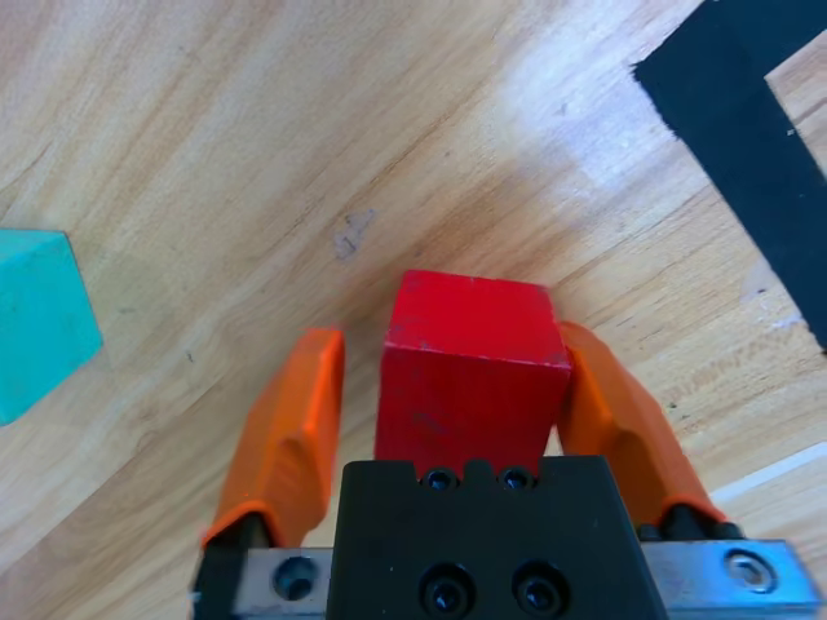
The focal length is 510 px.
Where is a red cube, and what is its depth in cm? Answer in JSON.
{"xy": [474, 358], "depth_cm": 10.7}
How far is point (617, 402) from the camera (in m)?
0.103
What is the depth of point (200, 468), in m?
0.191
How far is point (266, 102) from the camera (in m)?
0.125
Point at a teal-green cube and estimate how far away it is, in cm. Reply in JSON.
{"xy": [49, 335], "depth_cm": 14.4}
